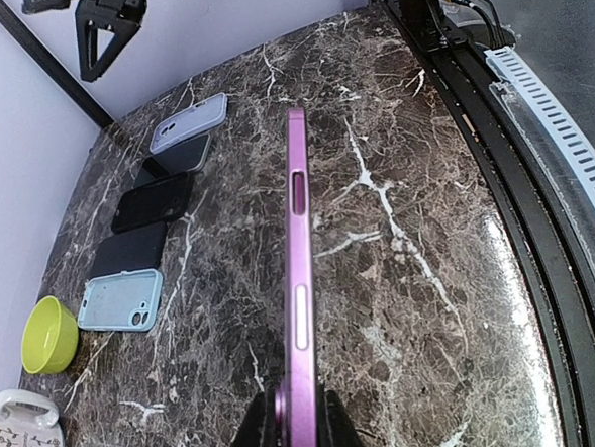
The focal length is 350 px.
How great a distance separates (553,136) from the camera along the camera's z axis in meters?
0.274

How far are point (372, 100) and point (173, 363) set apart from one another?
376mm

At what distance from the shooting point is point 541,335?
8.03 inches

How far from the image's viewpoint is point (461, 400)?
0.679ft

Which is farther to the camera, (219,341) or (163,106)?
(163,106)

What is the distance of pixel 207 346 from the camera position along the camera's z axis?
12.40 inches

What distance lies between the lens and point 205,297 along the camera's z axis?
347mm

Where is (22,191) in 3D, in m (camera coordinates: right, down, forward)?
(-0.556, -0.064, 0.546)

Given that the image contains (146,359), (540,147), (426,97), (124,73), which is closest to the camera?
(540,147)

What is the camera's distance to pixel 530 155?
0.277 meters

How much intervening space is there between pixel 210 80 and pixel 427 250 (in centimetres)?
52.8

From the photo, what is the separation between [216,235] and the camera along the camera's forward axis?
38.7 centimetres

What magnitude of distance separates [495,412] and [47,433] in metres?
0.471

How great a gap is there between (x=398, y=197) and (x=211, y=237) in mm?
211

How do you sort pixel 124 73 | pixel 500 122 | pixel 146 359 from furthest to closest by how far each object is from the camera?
pixel 124 73 > pixel 146 359 > pixel 500 122

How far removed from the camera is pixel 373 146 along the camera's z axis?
36.3cm

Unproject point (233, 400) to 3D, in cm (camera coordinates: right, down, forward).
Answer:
(-5.5, 15.6, 27.5)

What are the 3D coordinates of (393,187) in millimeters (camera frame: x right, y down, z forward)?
(93, -34, 325)

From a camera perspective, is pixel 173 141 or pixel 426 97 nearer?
pixel 426 97

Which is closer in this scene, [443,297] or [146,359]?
[443,297]

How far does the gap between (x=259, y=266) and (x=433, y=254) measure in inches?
6.57

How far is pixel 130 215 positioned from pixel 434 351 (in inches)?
17.06

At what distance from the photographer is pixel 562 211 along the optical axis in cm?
24.0
